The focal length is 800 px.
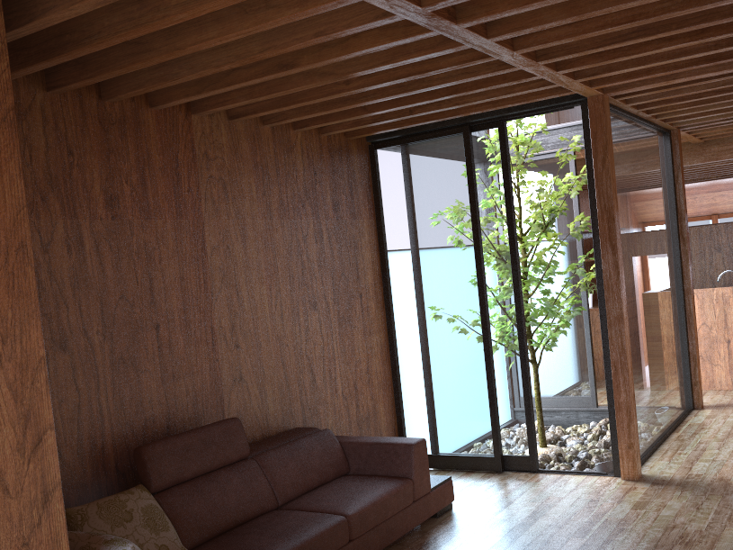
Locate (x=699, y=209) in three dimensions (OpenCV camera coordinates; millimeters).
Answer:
(4022, -795, 9505)

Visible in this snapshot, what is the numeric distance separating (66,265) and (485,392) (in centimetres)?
282

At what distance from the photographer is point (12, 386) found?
7.48 ft

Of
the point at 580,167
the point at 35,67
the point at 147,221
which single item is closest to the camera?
the point at 35,67

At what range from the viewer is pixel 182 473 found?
140 inches

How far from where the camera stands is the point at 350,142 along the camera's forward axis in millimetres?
5372

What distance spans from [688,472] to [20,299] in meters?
3.95

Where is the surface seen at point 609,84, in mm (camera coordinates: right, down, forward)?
(1336, -1048, 4373)

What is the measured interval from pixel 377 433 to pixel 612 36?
2.97 metres

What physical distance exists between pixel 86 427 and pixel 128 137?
52.7 inches

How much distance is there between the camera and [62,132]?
3.50m

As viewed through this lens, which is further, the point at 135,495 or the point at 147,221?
the point at 147,221

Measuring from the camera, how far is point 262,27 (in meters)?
2.85

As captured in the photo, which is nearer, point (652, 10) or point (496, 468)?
point (652, 10)

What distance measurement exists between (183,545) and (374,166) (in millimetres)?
3002

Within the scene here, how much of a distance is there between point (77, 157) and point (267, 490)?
1754 mm

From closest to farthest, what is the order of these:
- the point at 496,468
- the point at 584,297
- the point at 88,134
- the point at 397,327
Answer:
the point at 88,134, the point at 496,468, the point at 397,327, the point at 584,297

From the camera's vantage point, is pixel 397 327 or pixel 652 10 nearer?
pixel 652 10

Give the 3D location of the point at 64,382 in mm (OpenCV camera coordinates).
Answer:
(-1265, 450, 3390)

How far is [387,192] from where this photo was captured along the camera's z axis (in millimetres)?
5516

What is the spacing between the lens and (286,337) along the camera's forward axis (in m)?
4.64

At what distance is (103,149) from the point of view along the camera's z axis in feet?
12.1

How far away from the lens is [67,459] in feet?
11.0
